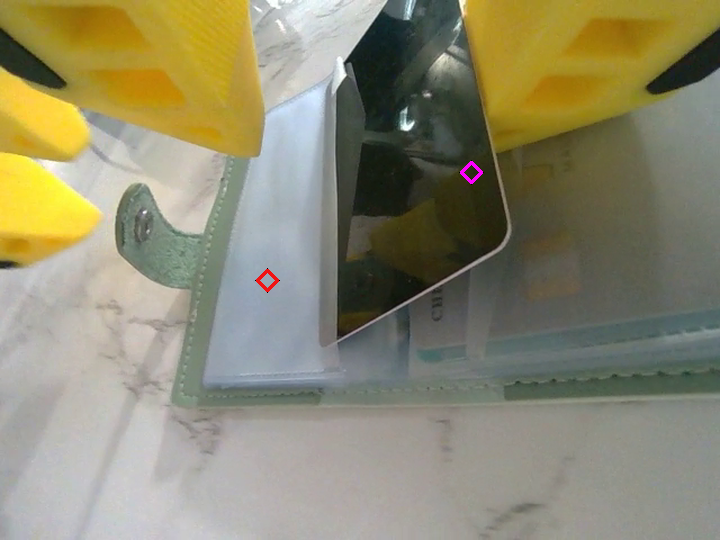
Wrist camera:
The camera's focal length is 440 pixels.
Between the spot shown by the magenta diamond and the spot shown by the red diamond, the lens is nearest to the spot shown by the magenta diamond.
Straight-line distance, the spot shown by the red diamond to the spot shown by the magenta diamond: 7 centimetres.
